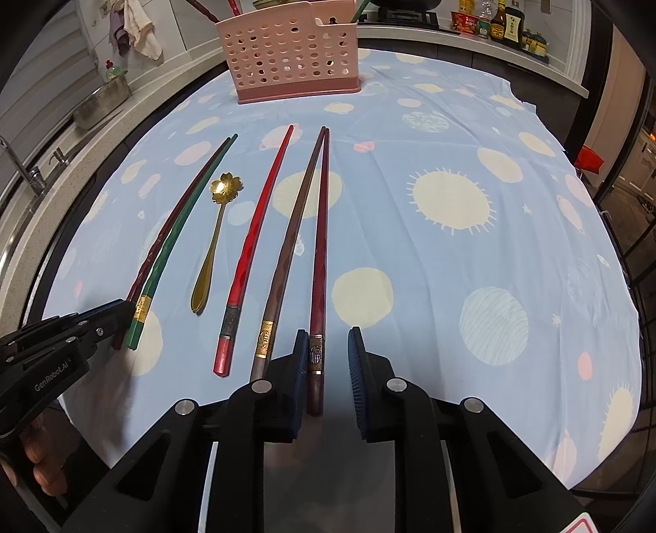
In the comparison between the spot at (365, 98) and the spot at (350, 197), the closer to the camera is the spot at (350, 197).
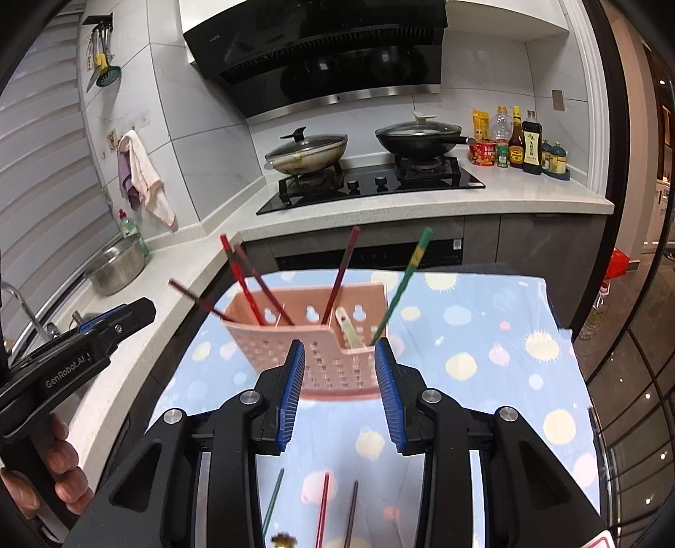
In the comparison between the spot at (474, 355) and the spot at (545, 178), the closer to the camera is the spot at (474, 355).
